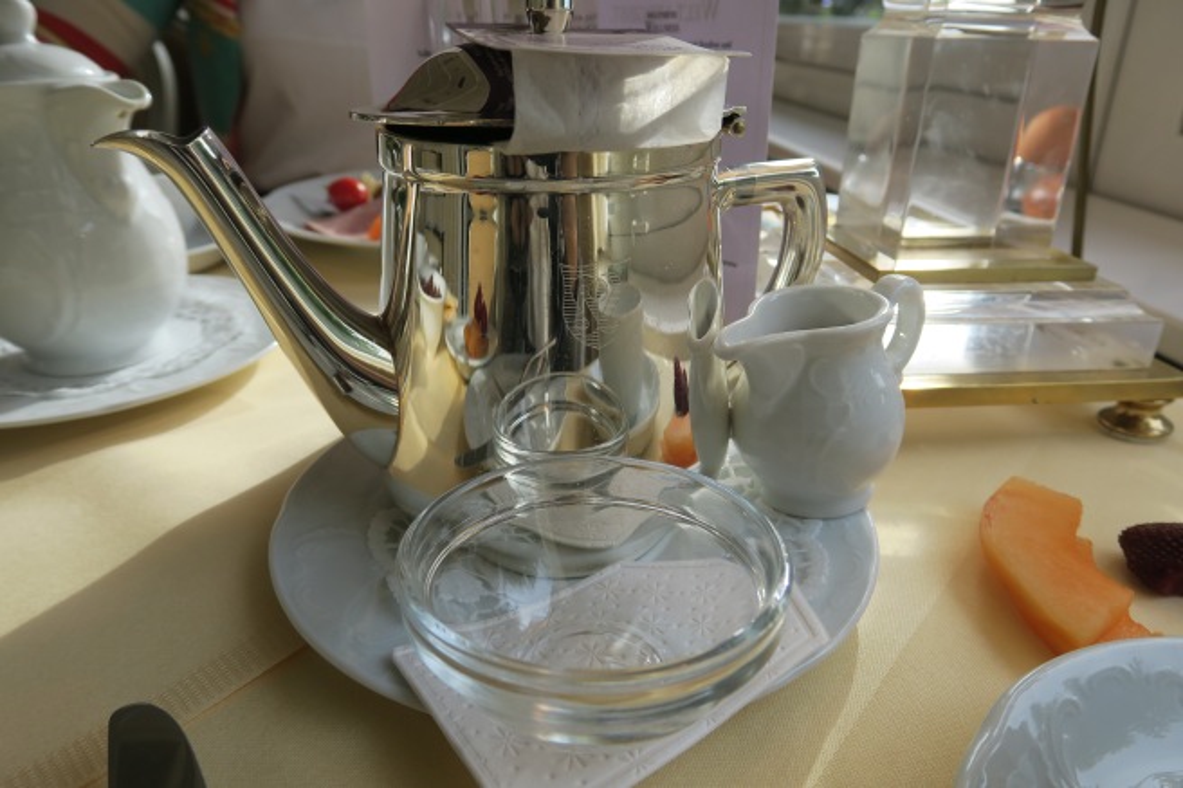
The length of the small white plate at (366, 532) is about 7.0 in.
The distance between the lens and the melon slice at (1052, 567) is 13.3 in.
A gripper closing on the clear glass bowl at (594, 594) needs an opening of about 4.2 in.
